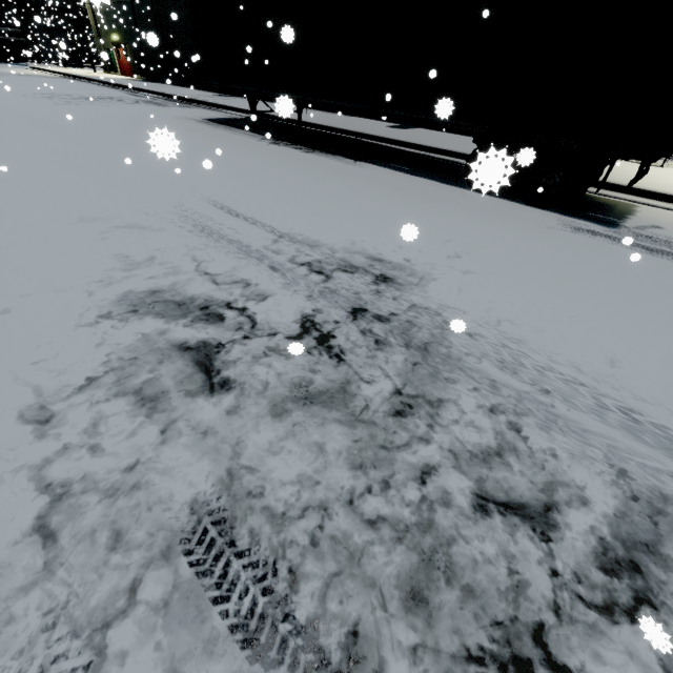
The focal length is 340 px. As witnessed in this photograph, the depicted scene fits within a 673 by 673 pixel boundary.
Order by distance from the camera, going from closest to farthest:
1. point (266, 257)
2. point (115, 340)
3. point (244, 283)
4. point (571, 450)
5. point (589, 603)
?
point (589, 603)
point (571, 450)
point (115, 340)
point (244, 283)
point (266, 257)

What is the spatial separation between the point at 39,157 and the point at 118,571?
943cm

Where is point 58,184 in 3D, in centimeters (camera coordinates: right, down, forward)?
(-496, -271, 600)

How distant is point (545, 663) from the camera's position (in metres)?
1.43

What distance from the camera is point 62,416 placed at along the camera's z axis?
87.4 inches

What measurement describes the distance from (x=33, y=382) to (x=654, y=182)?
13.5m

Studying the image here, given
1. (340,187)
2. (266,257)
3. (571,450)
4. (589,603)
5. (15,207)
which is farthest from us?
(340,187)

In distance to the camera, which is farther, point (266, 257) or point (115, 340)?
point (266, 257)

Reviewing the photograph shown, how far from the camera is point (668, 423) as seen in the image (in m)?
2.58

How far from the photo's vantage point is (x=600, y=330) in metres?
3.51

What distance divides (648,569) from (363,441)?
1.62m

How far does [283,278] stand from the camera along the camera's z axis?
3910 mm

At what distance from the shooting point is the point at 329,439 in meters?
2.23

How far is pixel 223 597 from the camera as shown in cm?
152

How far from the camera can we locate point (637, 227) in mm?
6602

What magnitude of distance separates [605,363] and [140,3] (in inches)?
1487

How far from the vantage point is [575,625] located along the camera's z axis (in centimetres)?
155

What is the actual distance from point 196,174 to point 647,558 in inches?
338

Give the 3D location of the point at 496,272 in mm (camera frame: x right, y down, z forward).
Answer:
(2117, -840, 4441)

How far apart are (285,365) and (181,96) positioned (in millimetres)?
22987

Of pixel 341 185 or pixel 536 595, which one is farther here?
pixel 341 185

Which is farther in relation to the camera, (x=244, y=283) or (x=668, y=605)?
(x=244, y=283)

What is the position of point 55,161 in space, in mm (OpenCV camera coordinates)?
(-6005, -3738, 7184)
